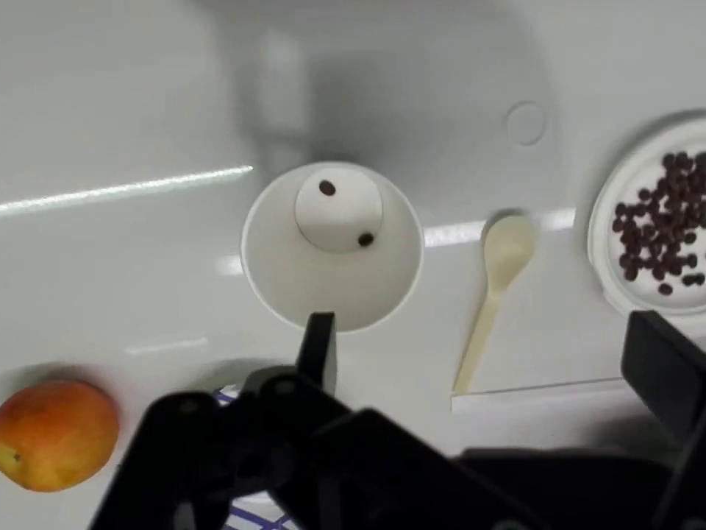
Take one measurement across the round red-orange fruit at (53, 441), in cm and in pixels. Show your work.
Real span ≈ 7.4 cm
Endpoints: (53, 380), (53, 492)
Span in the image = 492 - 380 = 112 px
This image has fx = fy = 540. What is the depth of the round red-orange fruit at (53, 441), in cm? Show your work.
Depth = focal length · real span / span in the image = 540 · 7.4 / 112 = 35.7 cm
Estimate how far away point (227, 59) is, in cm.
33.7
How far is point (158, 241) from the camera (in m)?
0.37
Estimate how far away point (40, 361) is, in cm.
39.7
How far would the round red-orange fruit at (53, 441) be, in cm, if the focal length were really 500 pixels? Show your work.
Depth = focal length · real span / span in the image = 500 · 7.4 / 112 = 33.0 cm
